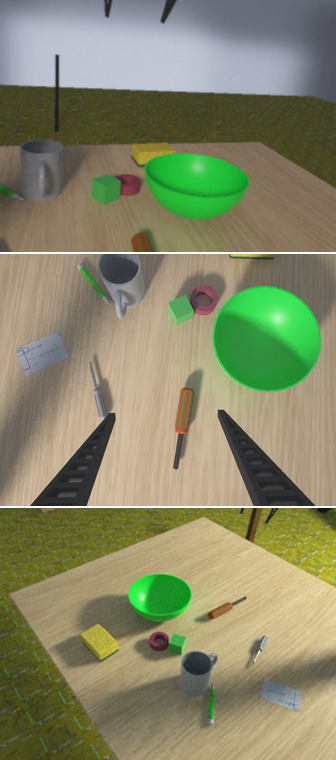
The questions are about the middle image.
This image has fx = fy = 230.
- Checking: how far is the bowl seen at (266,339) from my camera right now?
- around 43.4 cm
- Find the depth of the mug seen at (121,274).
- around 44.0 cm
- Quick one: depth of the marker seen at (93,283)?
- around 43.5 cm
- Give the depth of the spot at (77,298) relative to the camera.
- around 44.4 cm
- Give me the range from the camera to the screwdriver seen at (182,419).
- around 39.8 cm
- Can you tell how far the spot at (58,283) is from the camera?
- around 44.6 cm
